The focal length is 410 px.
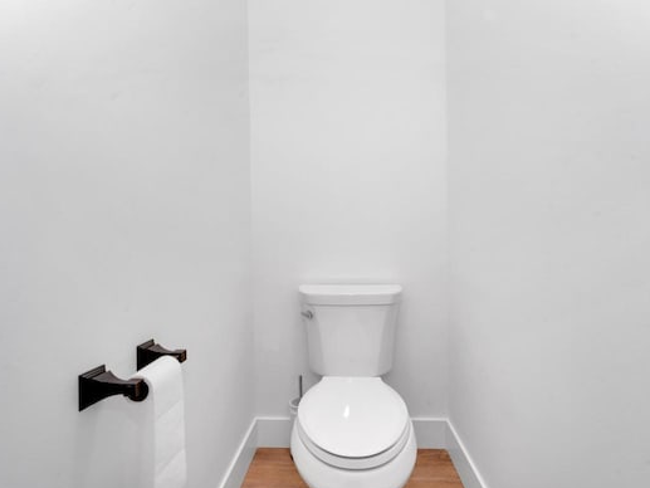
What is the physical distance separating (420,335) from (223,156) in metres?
1.11

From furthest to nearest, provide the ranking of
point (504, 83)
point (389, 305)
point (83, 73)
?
point (389, 305), point (504, 83), point (83, 73)

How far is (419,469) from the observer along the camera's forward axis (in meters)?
1.64

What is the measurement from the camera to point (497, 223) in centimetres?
123

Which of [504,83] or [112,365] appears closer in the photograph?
[112,365]

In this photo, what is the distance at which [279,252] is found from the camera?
5.92 feet

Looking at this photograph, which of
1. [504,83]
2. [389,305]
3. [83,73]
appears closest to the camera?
[83,73]

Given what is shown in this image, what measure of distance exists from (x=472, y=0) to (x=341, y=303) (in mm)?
1209

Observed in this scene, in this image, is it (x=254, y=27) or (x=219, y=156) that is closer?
(x=219, y=156)

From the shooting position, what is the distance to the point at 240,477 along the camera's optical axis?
1.55 m

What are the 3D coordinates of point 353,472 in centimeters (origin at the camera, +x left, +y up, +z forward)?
(-8, -60, 107)

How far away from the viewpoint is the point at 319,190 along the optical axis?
1796mm

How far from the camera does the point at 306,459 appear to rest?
3.74ft

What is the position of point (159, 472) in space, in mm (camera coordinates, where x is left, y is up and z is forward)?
(290, -399, 712)

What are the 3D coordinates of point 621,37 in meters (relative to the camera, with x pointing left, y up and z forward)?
(-0.51, 0.36, 0.70)

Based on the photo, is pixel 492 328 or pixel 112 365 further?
pixel 492 328

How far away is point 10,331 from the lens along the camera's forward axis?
55 cm

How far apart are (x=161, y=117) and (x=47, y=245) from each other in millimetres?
471

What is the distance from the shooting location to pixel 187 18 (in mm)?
1150

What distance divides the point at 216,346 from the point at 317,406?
38 cm

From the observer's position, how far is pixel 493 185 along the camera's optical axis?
126cm

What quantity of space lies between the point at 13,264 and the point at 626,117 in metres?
0.97

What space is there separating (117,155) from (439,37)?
1.51m
